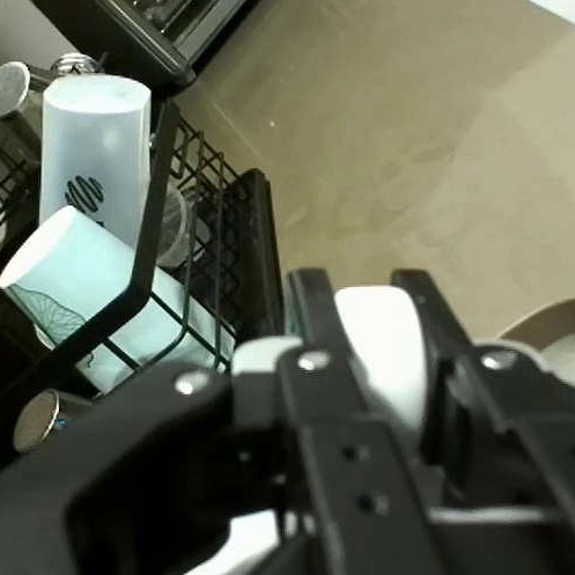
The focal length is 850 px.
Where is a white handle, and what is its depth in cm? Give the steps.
Position in the image: (384, 336)
Endpoints: (368, 286), (420, 431)
Apparent size = √((420 − 368)² + (431 − 286)²) = 154 px
Actual size ≈ 2.8 cm
Depth = focal length × actual size ÷ apparent size = 850 × 2.8 ÷ 154 = 15.5 cm
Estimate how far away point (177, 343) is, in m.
0.465
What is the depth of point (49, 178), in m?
0.550
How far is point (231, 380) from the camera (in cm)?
12.6
